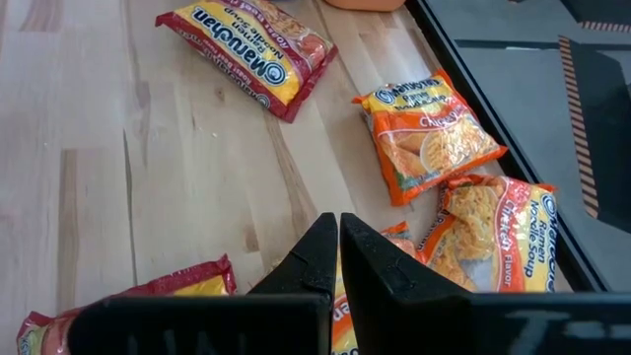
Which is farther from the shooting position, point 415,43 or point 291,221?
point 415,43

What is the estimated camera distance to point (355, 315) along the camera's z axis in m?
0.086

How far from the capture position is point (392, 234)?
25.2 cm

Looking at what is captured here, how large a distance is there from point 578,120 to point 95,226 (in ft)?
7.730

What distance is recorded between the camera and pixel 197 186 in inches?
10.08

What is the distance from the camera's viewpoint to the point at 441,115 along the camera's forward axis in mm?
303

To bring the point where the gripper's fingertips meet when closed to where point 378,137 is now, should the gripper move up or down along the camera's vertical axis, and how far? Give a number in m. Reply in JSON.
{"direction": "up", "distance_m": 0.055}

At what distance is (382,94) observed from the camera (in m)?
0.307

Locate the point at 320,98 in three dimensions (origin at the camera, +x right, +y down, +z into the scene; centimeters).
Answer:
(0.9, -8.1, 33.0)

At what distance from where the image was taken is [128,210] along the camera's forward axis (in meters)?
0.236

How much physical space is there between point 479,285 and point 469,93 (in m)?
0.226

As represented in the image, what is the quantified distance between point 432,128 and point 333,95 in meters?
0.105

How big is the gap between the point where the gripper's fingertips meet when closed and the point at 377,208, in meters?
0.183

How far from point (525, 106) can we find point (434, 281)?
2113 mm

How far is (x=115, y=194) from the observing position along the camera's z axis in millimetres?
238

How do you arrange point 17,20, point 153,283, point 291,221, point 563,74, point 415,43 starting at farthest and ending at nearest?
1. point 563,74
2. point 415,43
3. point 17,20
4. point 291,221
5. point 153,283

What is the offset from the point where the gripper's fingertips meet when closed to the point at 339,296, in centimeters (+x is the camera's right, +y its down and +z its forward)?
(0.7, 5.6, 9.3)

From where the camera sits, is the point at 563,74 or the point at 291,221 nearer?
the point at 291,221

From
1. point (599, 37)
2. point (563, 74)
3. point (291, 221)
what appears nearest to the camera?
point (291, 221)

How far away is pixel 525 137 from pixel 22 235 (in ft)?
6.417

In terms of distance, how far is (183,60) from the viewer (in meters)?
0.311

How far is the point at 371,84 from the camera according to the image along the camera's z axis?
14.05 inches

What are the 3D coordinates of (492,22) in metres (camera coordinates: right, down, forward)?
(1.198, -1.031, 2.118)

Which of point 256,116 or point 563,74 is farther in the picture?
point 563,74

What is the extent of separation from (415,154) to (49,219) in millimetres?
285

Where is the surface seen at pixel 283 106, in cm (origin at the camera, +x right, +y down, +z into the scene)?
(-2.7, -6.7, 30.0)

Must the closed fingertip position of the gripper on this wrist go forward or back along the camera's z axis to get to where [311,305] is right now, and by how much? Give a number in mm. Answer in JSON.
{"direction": "back", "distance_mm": 73}
